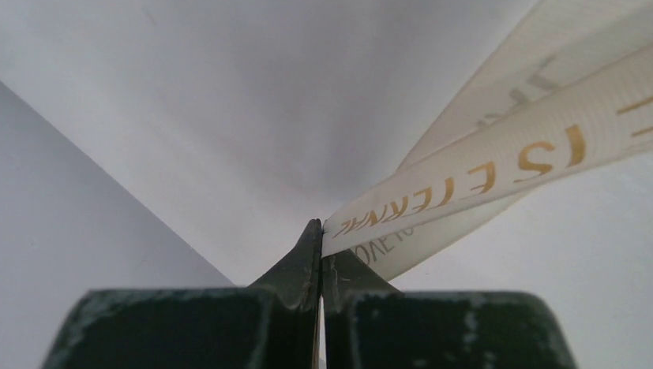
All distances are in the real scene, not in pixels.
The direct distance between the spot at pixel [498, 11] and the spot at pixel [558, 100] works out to 1 inch.
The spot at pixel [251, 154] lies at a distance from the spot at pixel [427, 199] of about 4 inches.
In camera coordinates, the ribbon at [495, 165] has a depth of 4 inches.
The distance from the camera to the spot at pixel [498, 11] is 3 inches.
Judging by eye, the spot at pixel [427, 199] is 4 inches from the camera.
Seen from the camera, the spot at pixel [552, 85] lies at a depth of 3 inches.
